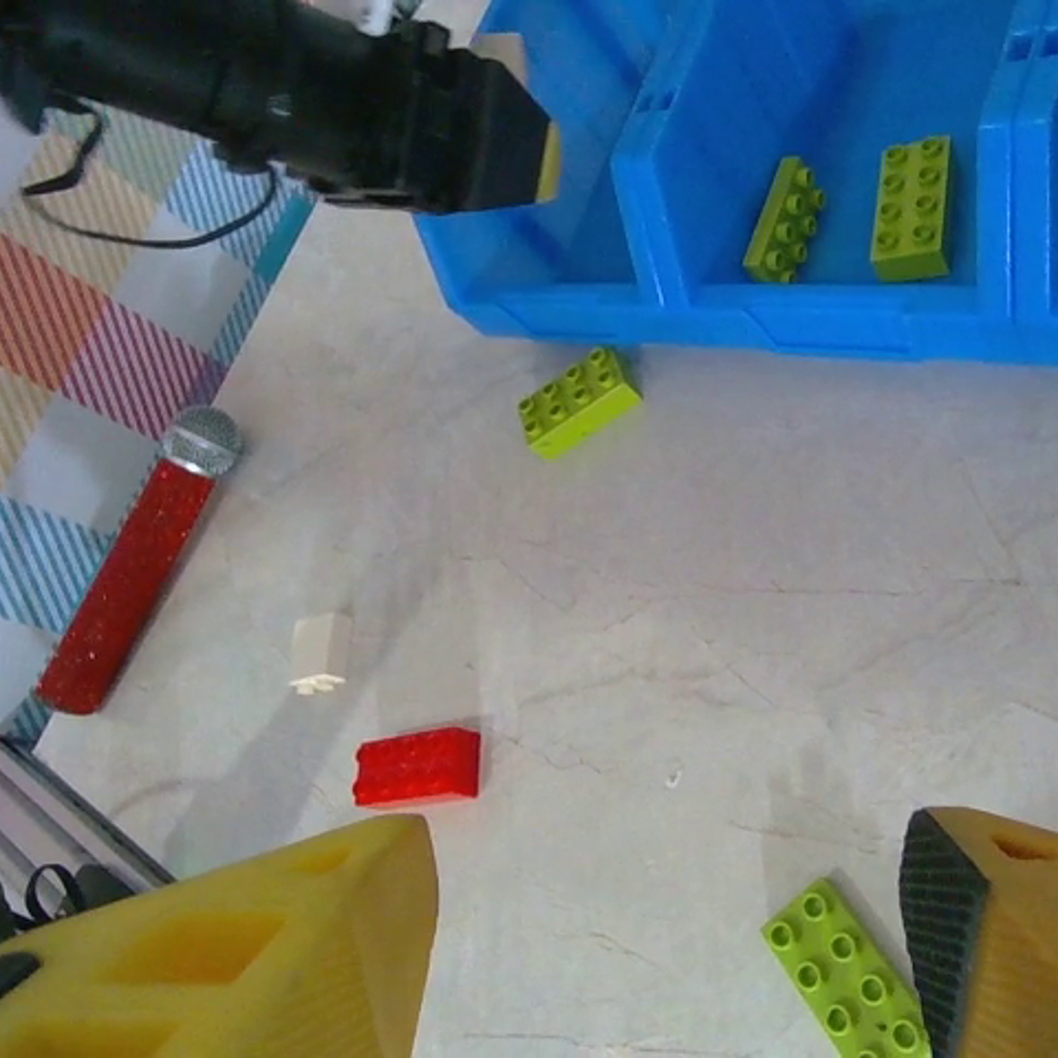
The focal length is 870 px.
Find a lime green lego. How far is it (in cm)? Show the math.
Position in the image: (845, 979)
Opposite edges: (812, 1009), (886, 960)
Size in the image = √((886 - 812)² + (1009 - 960)²) = 89 px
True size ≈ 3.1 cm
Depth = focal length · true size / size in the image = 870 · 3.1 / 89 = 30.3 cm
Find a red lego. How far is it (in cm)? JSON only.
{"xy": [428, 765], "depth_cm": 41.4}
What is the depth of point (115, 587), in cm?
59.7
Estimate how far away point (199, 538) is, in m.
0.625
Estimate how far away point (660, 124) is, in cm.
35.8
